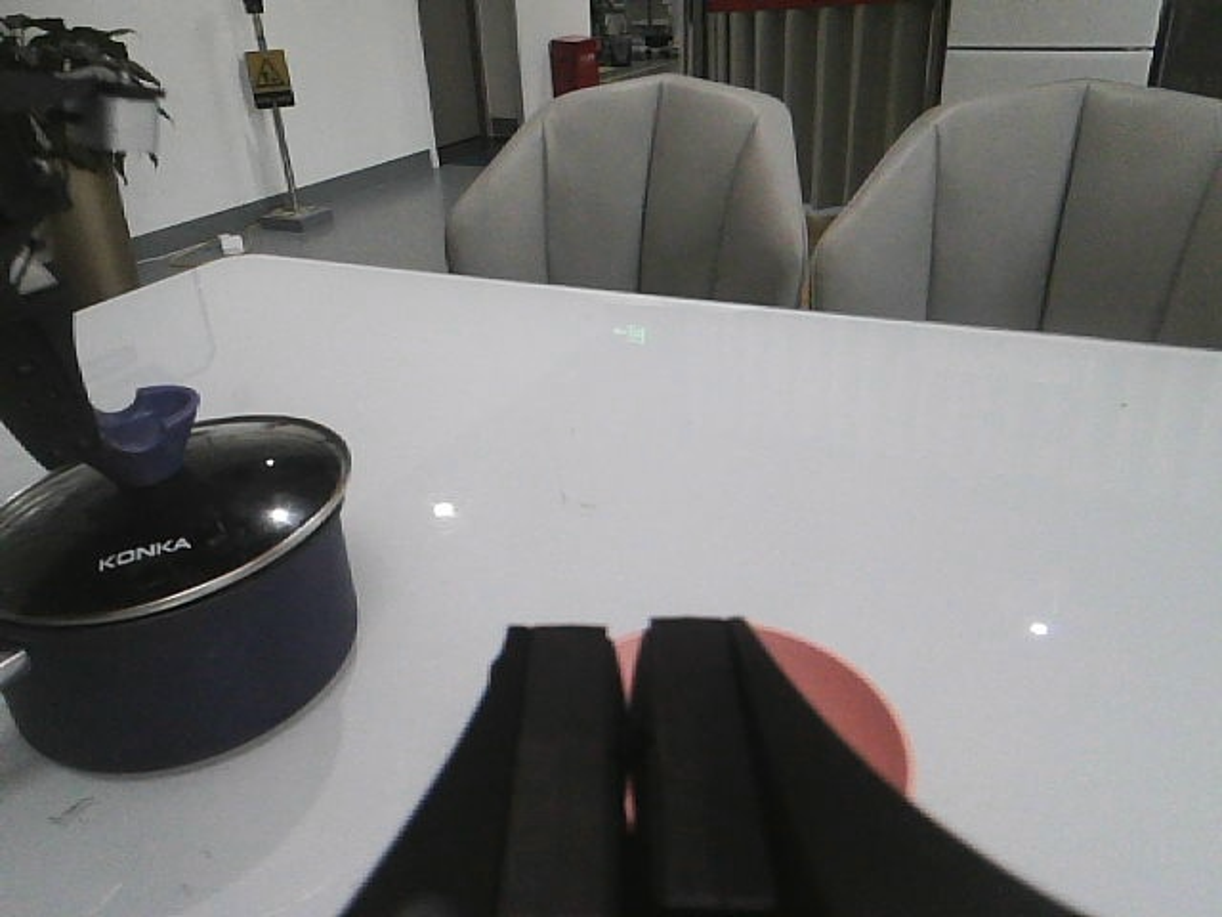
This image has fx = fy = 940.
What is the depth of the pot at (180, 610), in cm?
41.7
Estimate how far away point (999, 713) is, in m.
0.425
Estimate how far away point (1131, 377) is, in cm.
73.7
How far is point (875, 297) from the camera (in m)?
1.087
